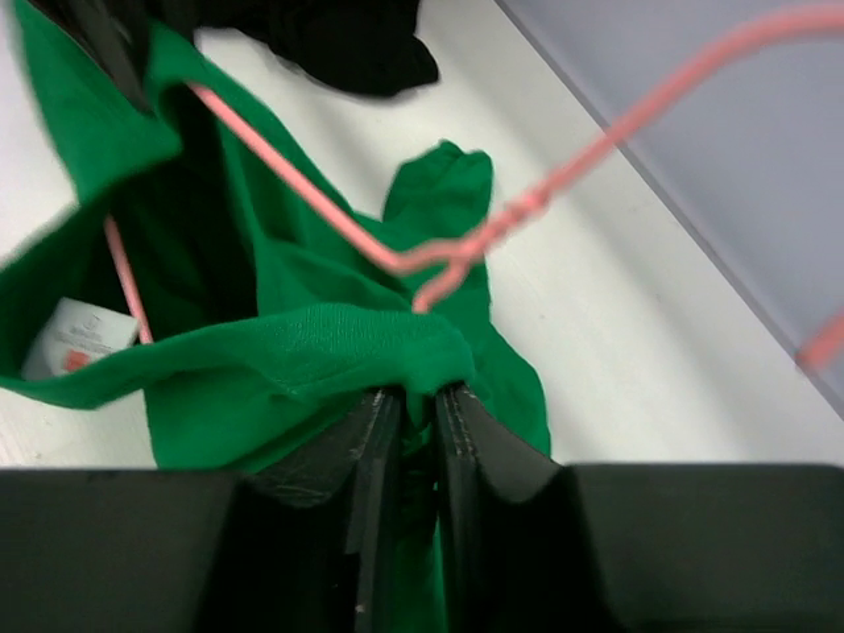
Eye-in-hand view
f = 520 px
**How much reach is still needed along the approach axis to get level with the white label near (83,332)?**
About 3.3 centimetres, forward only.

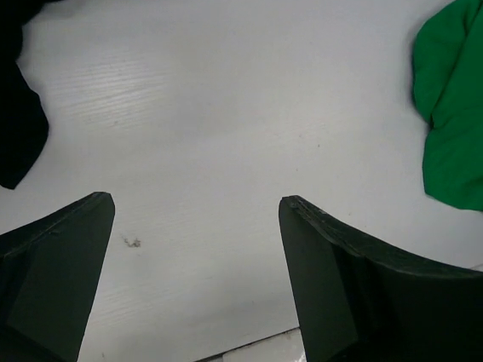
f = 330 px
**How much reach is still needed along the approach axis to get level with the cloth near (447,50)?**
About 26.7 centimetres, forward only.

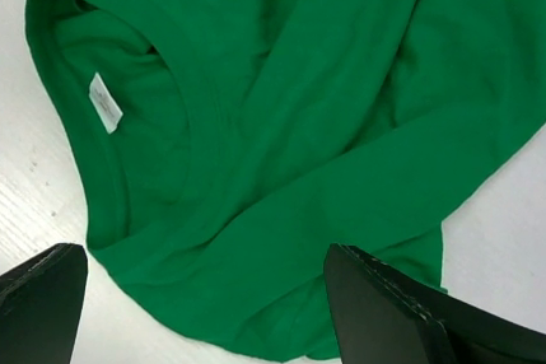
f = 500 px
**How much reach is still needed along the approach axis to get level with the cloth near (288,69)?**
About 16.7 centimetres, forward only.

